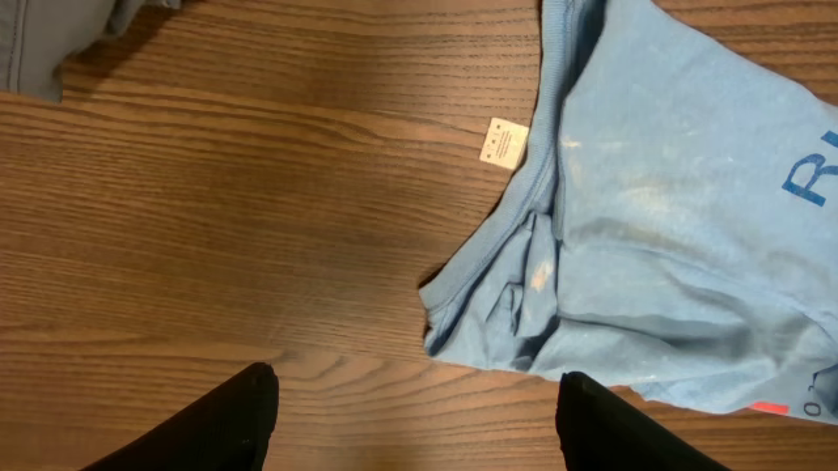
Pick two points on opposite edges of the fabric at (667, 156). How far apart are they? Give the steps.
True size ≈ 22.9 cm
Opposite edges: (624, 383), (692, 30)
Size in pixels = √((692 − 624)² + (383 − 30)²) = 359 px
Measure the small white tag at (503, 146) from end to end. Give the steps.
True size ≈ 2.6 cm
Opposite edges: (498, 166), (511, 122)
Size in pixels = √((511 − 498)² + (166 − 122)²) = 46 px
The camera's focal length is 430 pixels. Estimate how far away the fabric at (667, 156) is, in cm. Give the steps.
Depth = focal length × true size ÷ size in pixels = 430 × 22.9 ÷ 359 = 27.4 cm
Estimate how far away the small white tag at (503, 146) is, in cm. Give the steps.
Depth = focal length × true size ÷ size in pixels = 430 × 2.6 ÷ 46 = 24.3 cm
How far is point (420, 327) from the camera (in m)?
0.287
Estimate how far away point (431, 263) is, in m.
0.273
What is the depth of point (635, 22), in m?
0.233
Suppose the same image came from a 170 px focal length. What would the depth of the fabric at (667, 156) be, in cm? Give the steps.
Depth = focal length × true size ÷ size in pixels = 170 × 22.9 ÷ 359 = 10.8 cm
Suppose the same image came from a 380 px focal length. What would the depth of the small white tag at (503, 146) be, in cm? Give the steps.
Depth = focal length × true size ÷ size in pixels = 380 × 2.6 ÷ 46 = 21.5 cm
